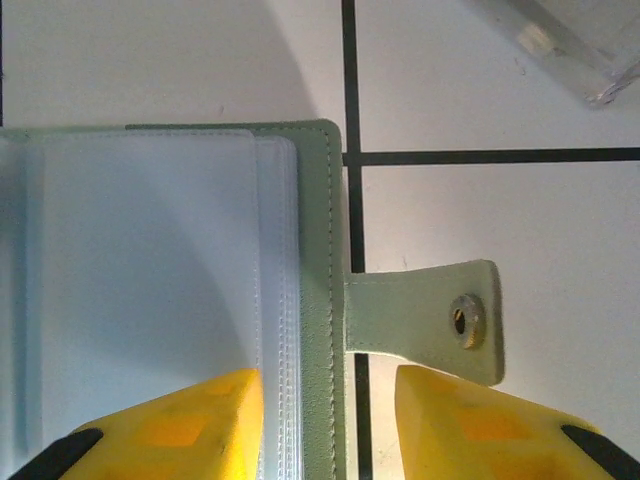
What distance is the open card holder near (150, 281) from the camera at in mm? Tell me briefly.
Approximately 105 mm.

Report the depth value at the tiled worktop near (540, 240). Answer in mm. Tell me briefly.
About 113 mm from the camera.

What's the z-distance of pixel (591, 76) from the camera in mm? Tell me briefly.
It's about 115 mm away.

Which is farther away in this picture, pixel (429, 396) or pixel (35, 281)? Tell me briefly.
That's pixel (35, 281).

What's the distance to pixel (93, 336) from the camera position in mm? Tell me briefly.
102 mm, roughly.

